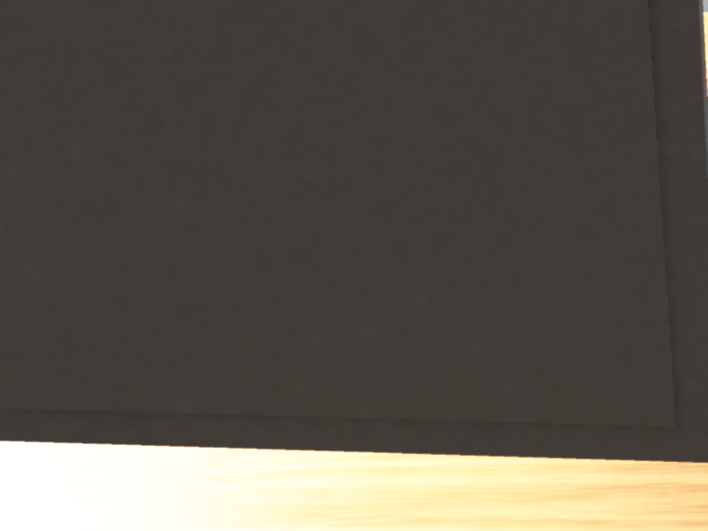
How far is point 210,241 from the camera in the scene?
19.40 inches

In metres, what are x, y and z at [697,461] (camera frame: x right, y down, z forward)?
(0.072, 0.041, 0.511)

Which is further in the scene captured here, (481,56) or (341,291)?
(341,291)

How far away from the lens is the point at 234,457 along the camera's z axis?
0.74 metres

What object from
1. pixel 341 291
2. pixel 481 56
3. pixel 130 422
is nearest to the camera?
pixel 481 56

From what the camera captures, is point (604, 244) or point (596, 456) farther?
point (596, 456)

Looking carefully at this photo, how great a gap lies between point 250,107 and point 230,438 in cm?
9.3

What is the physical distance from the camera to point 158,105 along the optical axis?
471mm

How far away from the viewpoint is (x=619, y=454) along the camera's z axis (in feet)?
1.69

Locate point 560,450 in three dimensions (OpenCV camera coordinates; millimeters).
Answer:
(44, 39, 516)

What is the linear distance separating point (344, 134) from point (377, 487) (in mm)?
271

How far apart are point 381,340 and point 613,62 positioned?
0.09m

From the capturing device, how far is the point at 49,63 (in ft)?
1.54

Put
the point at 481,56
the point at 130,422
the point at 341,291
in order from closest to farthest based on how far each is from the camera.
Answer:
the point at 481,56 < the point at 341,291 < the point at 130,422

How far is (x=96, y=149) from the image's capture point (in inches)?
18.96

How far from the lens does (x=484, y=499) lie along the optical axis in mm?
714

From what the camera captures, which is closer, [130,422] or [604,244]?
[604,244]

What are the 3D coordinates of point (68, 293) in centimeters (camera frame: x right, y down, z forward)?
(-6.0, 0.6, 51.0)

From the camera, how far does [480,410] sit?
0.51m

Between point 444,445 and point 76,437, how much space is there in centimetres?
8.3

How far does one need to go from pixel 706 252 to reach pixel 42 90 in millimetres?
132

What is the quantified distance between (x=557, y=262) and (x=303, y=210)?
0.05 meters

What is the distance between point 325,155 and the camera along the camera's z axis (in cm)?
47.3
